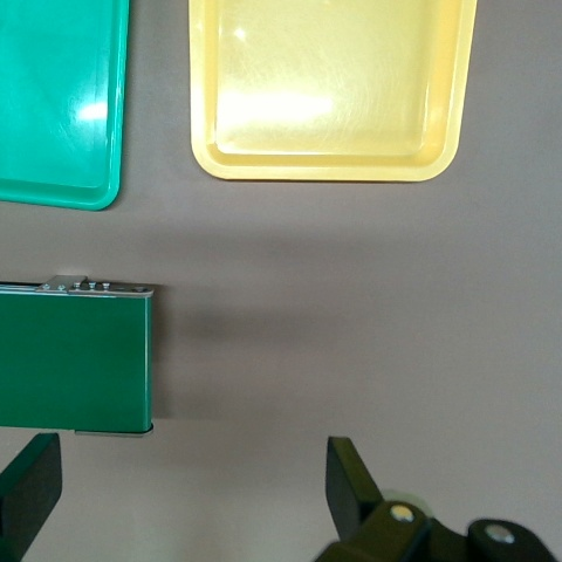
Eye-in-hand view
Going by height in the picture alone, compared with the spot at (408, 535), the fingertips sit higher.
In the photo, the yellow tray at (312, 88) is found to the right of the gripper.
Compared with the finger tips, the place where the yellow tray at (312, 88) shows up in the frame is higher.
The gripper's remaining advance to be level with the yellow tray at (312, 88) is 12.6 inches.
